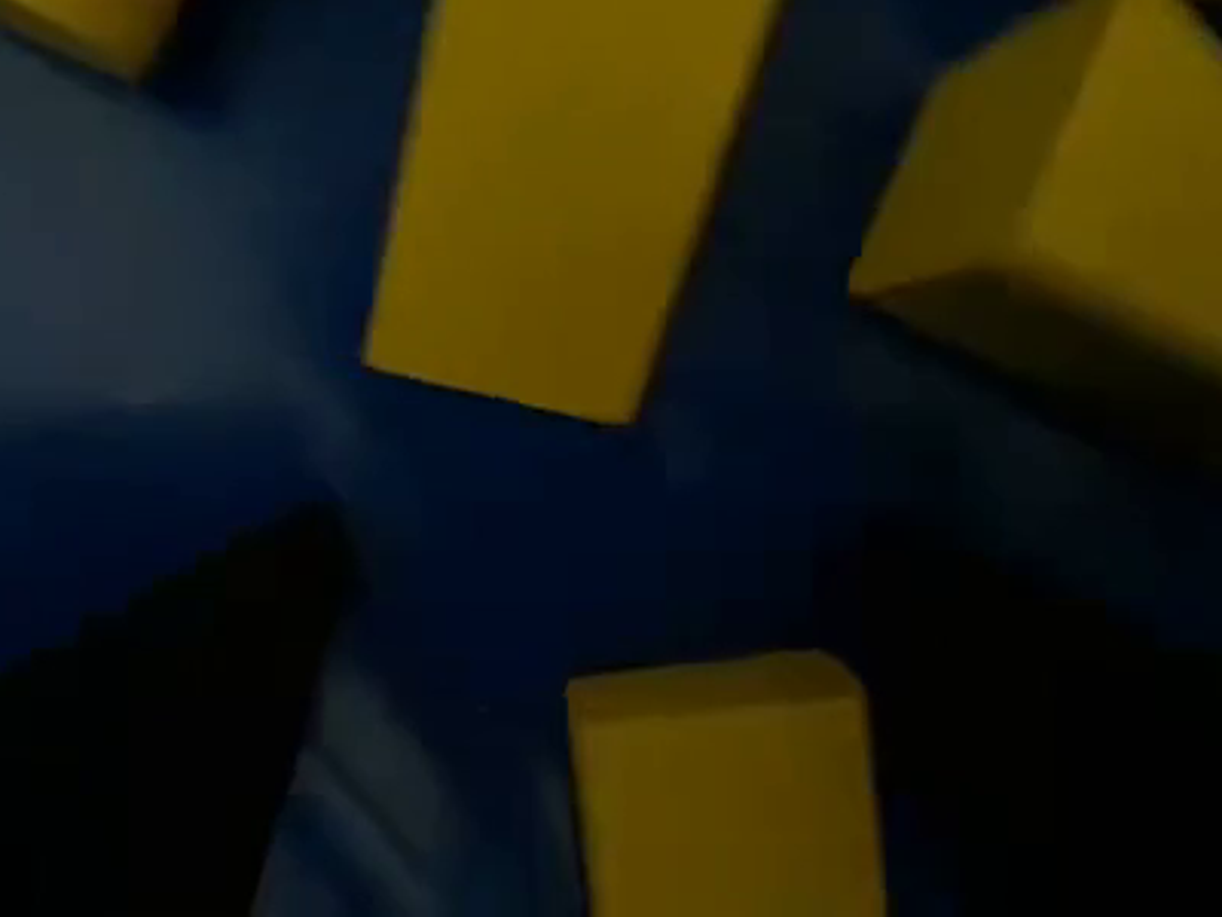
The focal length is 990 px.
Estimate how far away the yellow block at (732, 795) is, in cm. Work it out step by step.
True span ~ 2.6 cm
Endpoints: (585, 811), (867, 781)
Apparent span = sqrt((867 - 585)**2 + (811 - 781)**2) = 284 px
Depth = focal length * true span / apparent span = 990 * 2.6 / 284 = 9.1 cm
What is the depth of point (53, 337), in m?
0.101
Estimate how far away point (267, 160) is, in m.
0.101
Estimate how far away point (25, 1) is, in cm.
7.8
